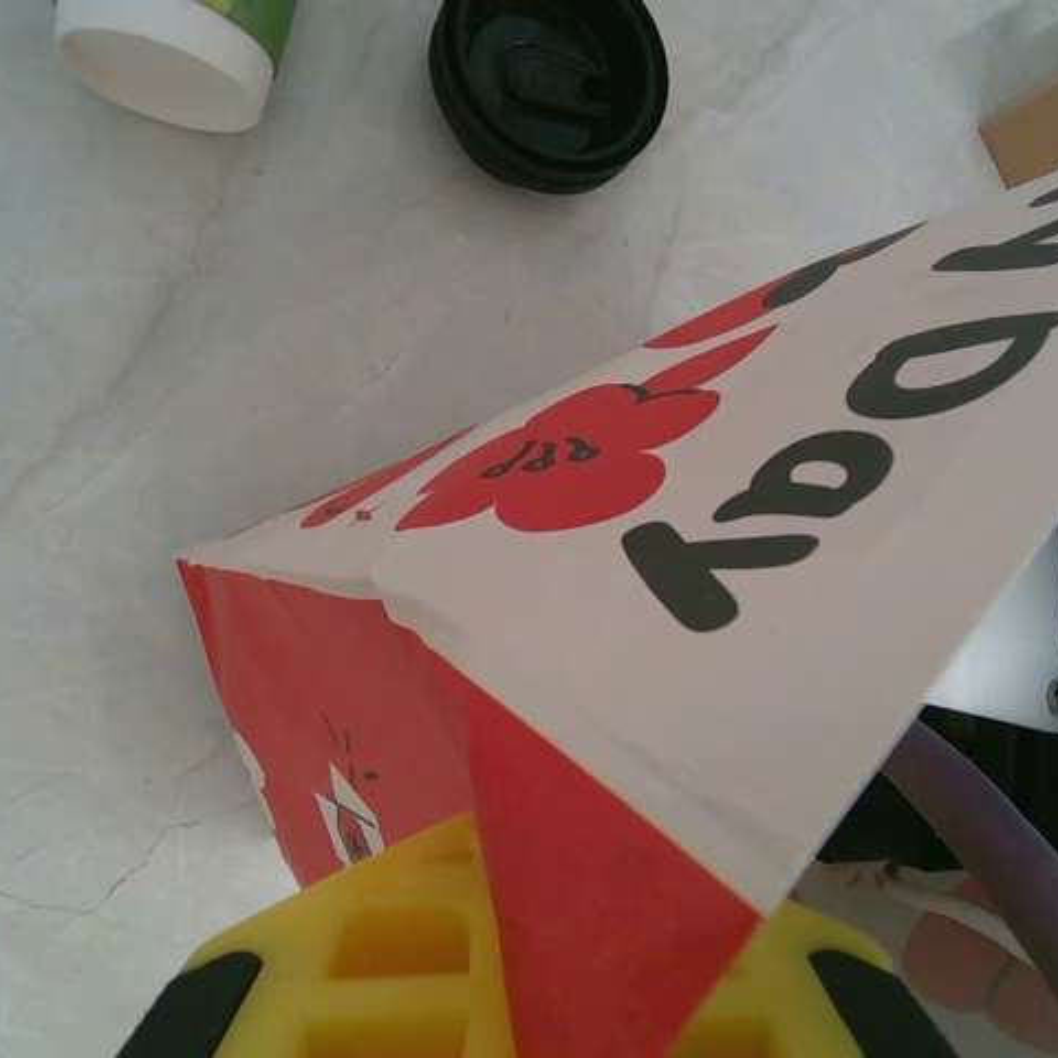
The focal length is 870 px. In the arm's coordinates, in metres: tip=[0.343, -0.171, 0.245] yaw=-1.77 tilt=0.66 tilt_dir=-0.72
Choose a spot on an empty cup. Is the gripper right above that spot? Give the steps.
Empty cup: pixel (166, 58)
Where the gripper would land: (296, 696)
Offset right in the picture ~ -0.048 m
Offset up in the picture ~ 0.191 m
Picture right, in the arm's axes = (cos(yaw), sin(yaw)) = (cos(-1.77), sin(-1.77)) = (-0.198, -0.980)
Picture up, in the arm's axes = (-sin(yaw), cos(yaw)) = (0.980, -0.198)
Move = offset right * picture right + offset up * picture up = -0.048 * (-0.198, -0.980) + 0.191 * (0.980, -0.198) = (0.197, 0.009) m
New position = tip + move = (0.343, -0.171) + (0.197, 0.009) = (0.540, -0.162) m
Distance to move = sqrt(0.197**2 + 0.009**2) = 0.197 m
Lined up (within 0.02 m)? 0.197 >= 0.02, so no
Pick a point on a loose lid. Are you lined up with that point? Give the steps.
Loose lid: pixel (547, 91)
Where the gripper would land: (296, 696)
Offset right in the picture ~ 0.085 m
Offset up in the picture ~ 0.228 m
Picture right, in the arm's axes = (cos(yaw), sin(yaw)) = (cos(-1.77), sin(-1.77)) = (-0.198, -0.980)
Picture up, in the arm's axes = (-sin(yaw), cos(yaw)) = (0.980, -0.198)
Move = offset right * picture right + offset up * picture up = 0.085 * (-0.198, -0.980) + 0.228 * (0.980, -0.198) = (0.207, -0.128) m
New position = tip + move = (0.343, -0.171) + (0.207, -0.128) = (0.550, -0.299) m
Distance to move = sqrt(0.207**2 + (-0.128)**2) = 0.243 m
Lined up (within 0.02 m)? 0.243 >= 0.02, so no
